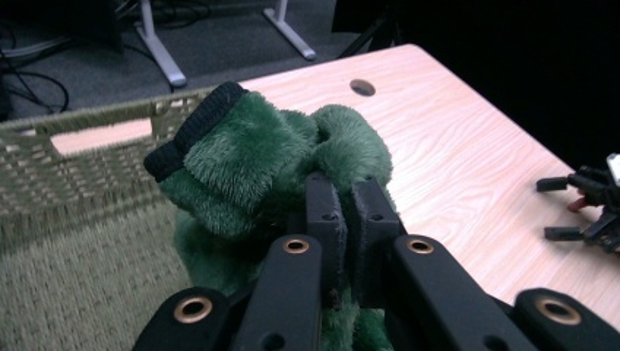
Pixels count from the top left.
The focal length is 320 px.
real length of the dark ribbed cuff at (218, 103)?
3.4 centimetres or so.

